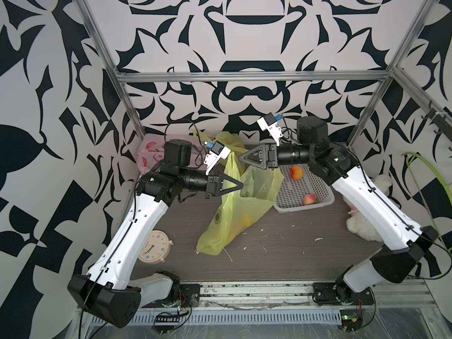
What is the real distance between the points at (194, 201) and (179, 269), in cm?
37.9
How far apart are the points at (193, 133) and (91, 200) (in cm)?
53.0
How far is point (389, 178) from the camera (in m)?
0.945
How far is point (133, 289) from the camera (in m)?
0.459
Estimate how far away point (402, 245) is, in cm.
41.4
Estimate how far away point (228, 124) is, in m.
1.170
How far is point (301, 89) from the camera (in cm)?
102.2
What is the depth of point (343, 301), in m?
0.726
